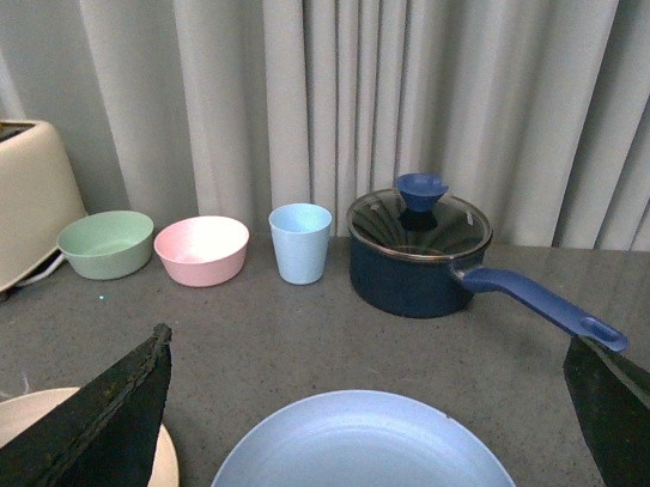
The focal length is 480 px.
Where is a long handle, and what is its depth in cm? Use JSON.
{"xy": [539, 303], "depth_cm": 41.8}
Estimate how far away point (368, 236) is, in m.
0.539
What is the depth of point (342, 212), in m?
0.678
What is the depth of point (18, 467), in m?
0.062
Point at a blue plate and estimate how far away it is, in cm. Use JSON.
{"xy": [359, 462], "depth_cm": 37.9}
